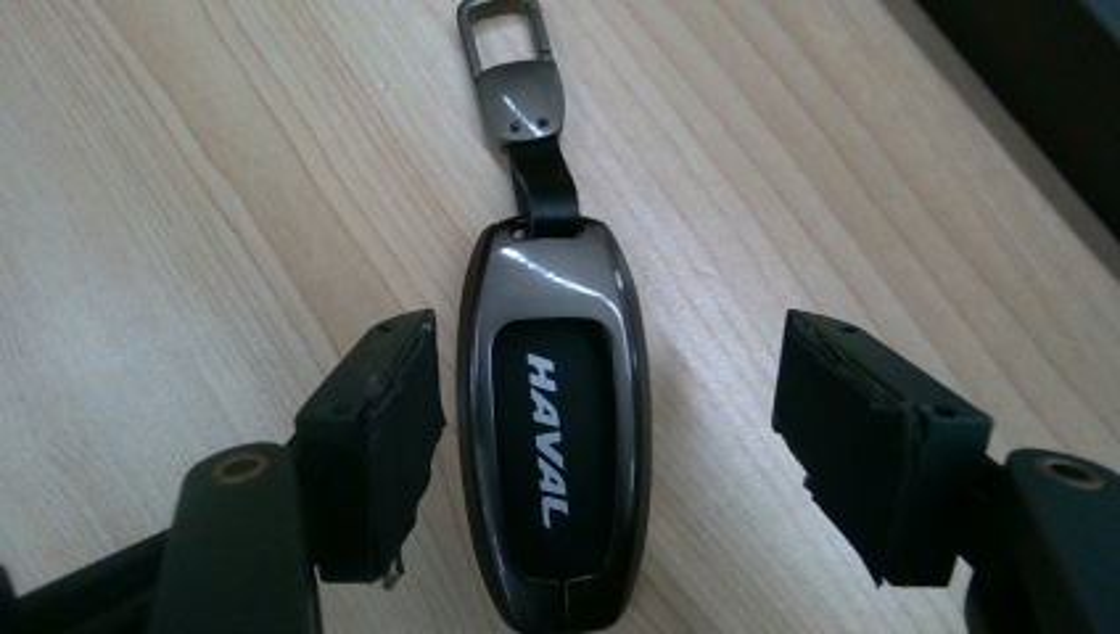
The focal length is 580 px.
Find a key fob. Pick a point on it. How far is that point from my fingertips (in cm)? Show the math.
Where the fingertips would meet: pixel (604, 350), depth ≈ 11.2 cm
Key fob: pixel (553, 376), depth ≈ 12.1 cm
Forward = object depth - fingertip depth = 12.1 - 11.2 = 0.9 cm
Right of the fingertips ≈ -1.0 cm
Down from the fingertips ≈ 0.6 cm
Total distance = √(forward² + right² + down²) = √(0.9² + (-1.0)² + 0.6²) = 1.5 cm
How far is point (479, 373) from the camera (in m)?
0.121
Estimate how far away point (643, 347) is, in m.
0.124
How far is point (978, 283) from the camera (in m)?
0.144
